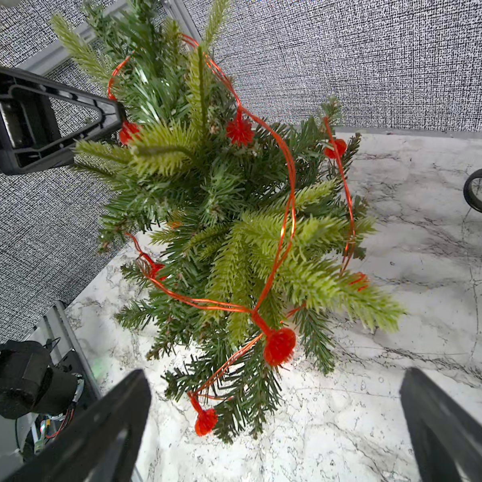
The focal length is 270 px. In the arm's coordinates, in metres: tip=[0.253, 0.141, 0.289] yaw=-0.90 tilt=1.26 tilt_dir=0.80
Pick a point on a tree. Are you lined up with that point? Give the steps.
Tree: at (198, 174)
Where the gripper would land if lowered vertically: (374, 473)
Gap right in the image ≈ -0.052 m
Gap up in the image ≈ 0.124 m
Image right, in the arm's axes = (cos(yaw), sin(yaw)) = (cos(-0.90), sin(-0.90)) = (0.622, -0.783)
Image up, in the arm's axes = (-sin(yaw), cos(yaw)) = (0.783, 0.622)
Move = gap right × image right + gap up × image up = -0.052 × (0.622, -0.783) + 0.124 × (0.783, 0.622) = (0.065, 0.118) m
Target = tip + move = (0.253, 0.141) + (0.065, 0.118) = (0.318, 0.259) m
Length of the move = √(0.065² + 0.118²) = 0.135 m
Lined up (within 0.02 m)? 0.135 ≥ 0.02, so no
